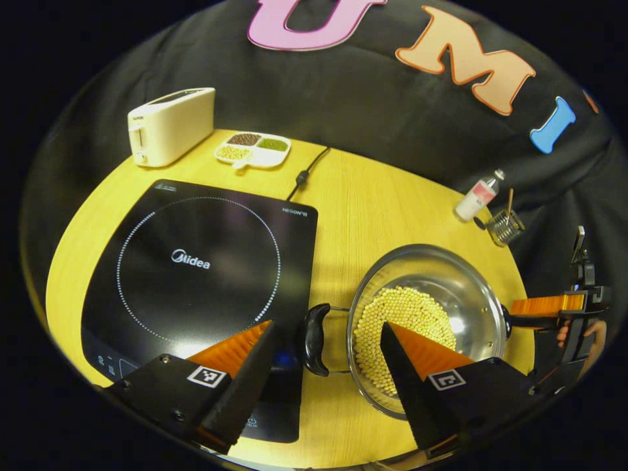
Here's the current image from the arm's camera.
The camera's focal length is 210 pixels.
1. Say whether point 280,157 is located less than 24 centimetres from the camera that shot this.
no
2. Say whether point 180,345 is located less than 6 centimetres from the camera that shot this.
no
3. Say whether point 258,301 is located less than 10 centimetres from the camera that shot this.
no
4. Say whether point 370,123 is located less than 75 centimetres from the camera that shot this.
yes
5. Say whether point 478,203 is located less than 30 centimetres from the camera that shot this.
no
6. Say whether point 439,150 is located less than 30 centimetres from the camera that shot this.
no
7. What's the depth of point 462,370 in this frame? (Unit: cm) Leave out the unit.
5.8
8. Give an estimate of the distance between point 462,370 and point 280,157. (Unit: cm) Leave out the unit.
46.3
